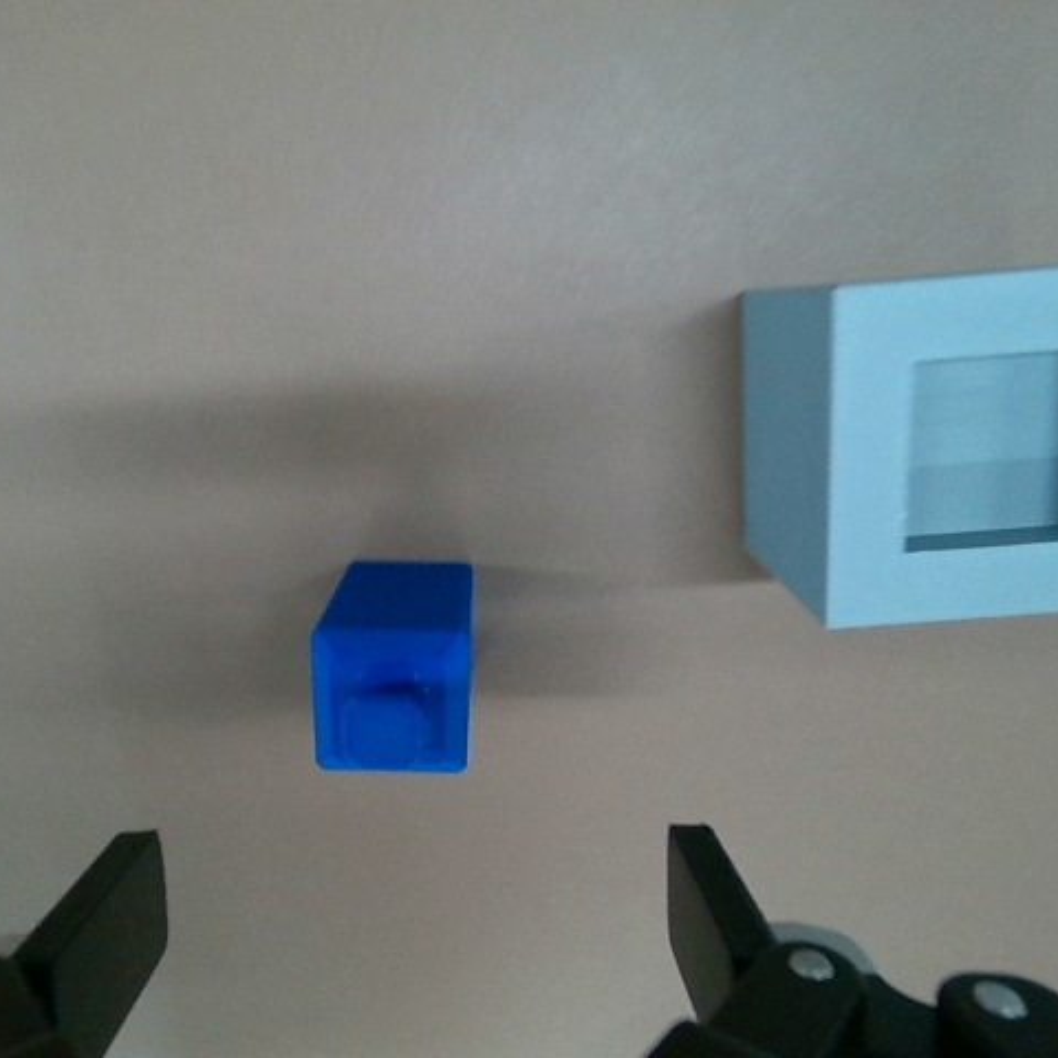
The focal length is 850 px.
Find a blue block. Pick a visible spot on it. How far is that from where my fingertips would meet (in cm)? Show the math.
Where the fingertips would meet: pixel (423, 822), depth ≈ 15.5 cm
Blue block: pixel (959, 435), depth ≈ 22.5 cm
Ahead = object depth − fingertip depth = 22.5 − 15.5 = 7.0 cm
Right of the fingertips ≈ 13.8 cm
Down from the fingertips ≈ -7.9 cm
Distance = √(ahead² + right² + down²) = √(7.0² + 13.8² + (-7.9)²) = 17.4 cm
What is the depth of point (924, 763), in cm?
32.7
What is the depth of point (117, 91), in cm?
26.8
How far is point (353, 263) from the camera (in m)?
0.281
